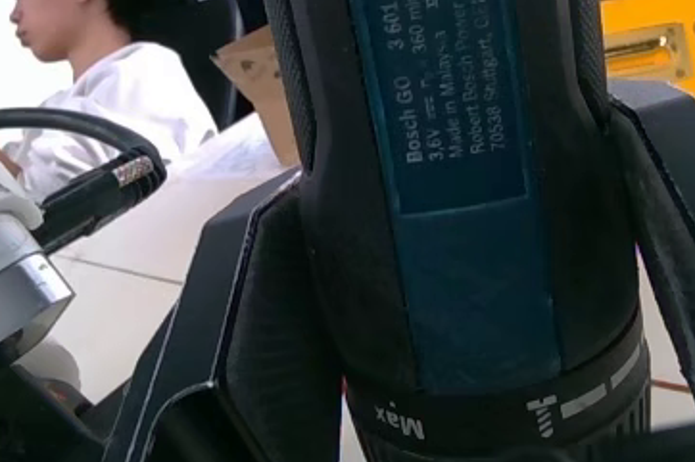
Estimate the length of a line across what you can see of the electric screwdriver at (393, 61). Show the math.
True size ≈ 3.3 cm
Endpoints: (284, 82), (597, 24)
Apparent size = √((597 - 284)² + (82 - 24)²) = 318 px
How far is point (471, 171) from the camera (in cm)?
7.3
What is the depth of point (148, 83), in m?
1.051
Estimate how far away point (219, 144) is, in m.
0.748
